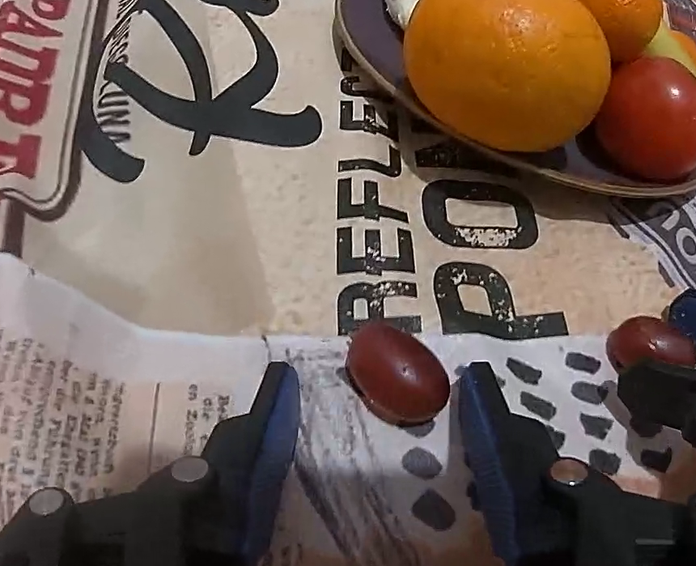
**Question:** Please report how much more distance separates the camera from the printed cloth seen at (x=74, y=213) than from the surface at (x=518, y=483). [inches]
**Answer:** 2.6 inches

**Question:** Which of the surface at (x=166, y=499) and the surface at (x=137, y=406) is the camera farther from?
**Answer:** the surface at (x=137, y=406)

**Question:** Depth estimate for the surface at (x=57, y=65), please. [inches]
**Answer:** 6.8 inches

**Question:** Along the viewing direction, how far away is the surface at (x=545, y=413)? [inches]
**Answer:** 4.9 inches

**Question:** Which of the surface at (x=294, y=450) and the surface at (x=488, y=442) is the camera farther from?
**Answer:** the surface at (x=294, y=450)

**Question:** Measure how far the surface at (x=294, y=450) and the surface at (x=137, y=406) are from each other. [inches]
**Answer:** 1.7 inches

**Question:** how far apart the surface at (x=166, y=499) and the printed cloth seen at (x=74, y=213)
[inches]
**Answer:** 4.3 inches

